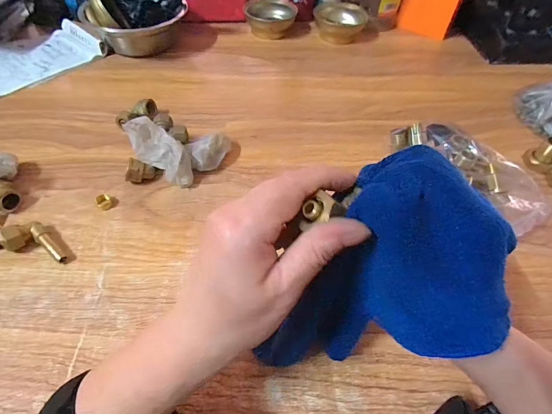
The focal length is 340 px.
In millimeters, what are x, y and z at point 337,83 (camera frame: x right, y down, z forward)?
(99, -202, 554)

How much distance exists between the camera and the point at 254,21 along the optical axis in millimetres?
620

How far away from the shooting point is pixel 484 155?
1.304ft

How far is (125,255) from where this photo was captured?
327 mm

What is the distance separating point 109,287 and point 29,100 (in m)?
0.36

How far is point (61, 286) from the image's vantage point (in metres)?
0.30

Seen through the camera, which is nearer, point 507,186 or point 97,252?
point 97,252

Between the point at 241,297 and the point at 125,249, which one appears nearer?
the point at 241,297

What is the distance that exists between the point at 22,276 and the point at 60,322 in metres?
0.07

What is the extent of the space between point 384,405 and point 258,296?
0.17 metres

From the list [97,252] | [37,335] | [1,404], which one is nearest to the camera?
[1,404]

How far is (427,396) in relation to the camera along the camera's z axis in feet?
0.87

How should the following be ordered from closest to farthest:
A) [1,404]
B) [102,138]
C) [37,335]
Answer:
[1,404], [37,335], [102,138]

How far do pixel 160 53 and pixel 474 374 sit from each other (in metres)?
0.62

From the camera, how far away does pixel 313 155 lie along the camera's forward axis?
430 mm

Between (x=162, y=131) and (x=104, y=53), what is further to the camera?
(x=104, y=53)

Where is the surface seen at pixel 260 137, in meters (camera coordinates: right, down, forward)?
(-0.021, -0.092, 0.449)

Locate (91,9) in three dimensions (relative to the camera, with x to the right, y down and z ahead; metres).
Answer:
(-0.295, -0.315, 0.531)

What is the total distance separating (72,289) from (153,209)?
0.11 metres

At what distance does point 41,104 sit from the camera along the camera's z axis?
0.48 m

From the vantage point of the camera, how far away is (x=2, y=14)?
0.58 m

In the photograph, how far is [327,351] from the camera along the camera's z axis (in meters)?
0.25

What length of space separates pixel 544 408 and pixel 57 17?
2.807 feet
